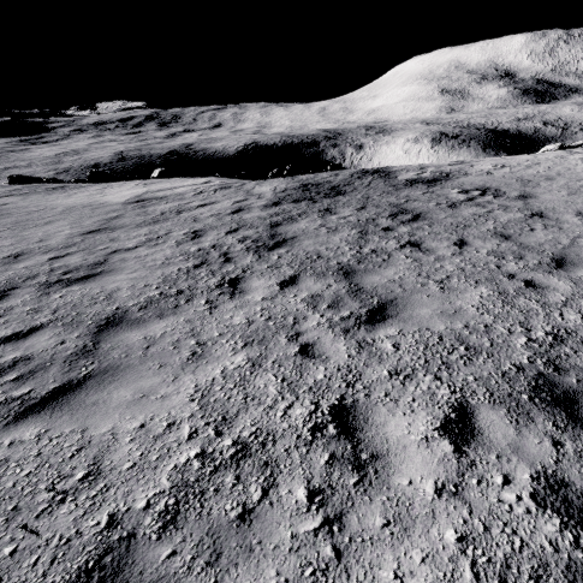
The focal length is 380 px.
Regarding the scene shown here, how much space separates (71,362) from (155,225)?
755cm

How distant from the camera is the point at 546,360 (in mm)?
4380

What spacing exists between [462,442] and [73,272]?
7.95m

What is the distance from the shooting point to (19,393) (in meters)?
4.41

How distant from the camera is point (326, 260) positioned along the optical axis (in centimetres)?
796

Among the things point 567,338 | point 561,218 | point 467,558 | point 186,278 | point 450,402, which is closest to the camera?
point 467,558

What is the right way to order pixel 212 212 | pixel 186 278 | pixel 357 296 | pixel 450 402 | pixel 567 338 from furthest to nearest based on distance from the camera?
pixel 212 212
pixel 186 278
pixel 357 296
pixel 567 338
pixel 450 402

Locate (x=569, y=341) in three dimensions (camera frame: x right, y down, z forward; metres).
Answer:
(3.45, 0.62, 4.68)

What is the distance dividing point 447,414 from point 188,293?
479cm

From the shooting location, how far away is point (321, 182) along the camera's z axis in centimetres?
1692

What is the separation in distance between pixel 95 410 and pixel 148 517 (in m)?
1.59

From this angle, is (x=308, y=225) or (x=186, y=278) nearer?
(x=186, y=278)

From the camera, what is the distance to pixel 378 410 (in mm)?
3759

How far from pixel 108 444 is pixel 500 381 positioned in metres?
3.90

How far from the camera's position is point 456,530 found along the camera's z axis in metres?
2.60

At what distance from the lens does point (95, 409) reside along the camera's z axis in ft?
13.4

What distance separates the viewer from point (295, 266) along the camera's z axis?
775cm

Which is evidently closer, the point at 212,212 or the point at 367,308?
the point at 367,308

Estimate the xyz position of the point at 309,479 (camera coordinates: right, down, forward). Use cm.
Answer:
(15, 146, 310)

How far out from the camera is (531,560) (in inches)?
93.9

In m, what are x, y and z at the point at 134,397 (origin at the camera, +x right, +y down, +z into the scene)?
(-1.68, 1.12, 4.26)

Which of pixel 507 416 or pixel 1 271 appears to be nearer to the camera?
pixel 507 416

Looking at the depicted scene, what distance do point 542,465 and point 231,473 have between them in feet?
8.10
